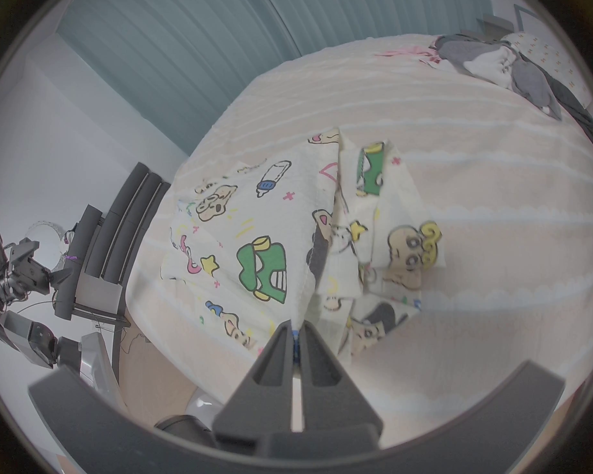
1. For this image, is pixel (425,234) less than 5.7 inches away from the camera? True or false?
True.
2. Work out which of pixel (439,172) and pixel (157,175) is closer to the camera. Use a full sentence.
Looking at pixel (439,172) and pixel (157,175), what sits nearer the lens is pixel (439,172).
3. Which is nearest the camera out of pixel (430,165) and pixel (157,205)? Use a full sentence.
Of pixel (430,165) and pixel (157,205), nearest the camera position is pixel (430,165).
